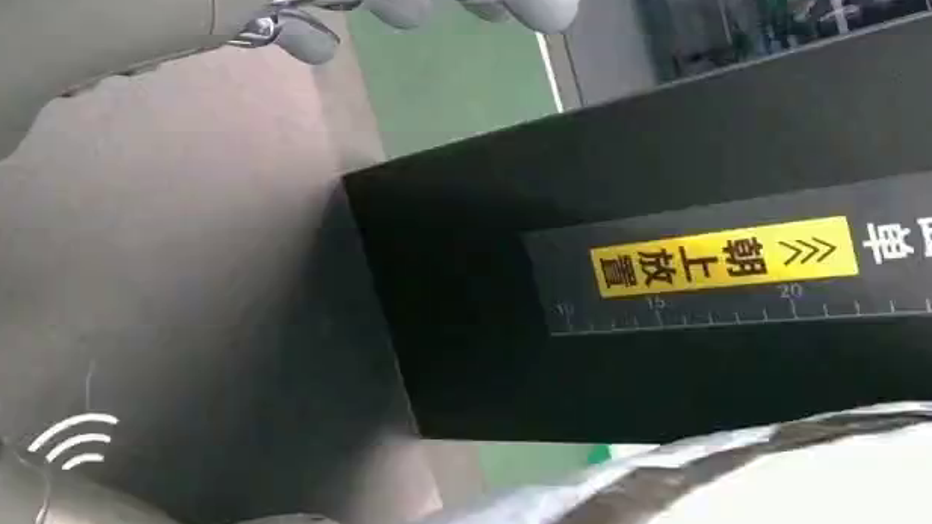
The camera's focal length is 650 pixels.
- What does the yellow label measure across (mm)?
- Something like 21 millimeters.
- Whats the length of the yellow label
Answer in mm.
- It's 92 millimeters long.
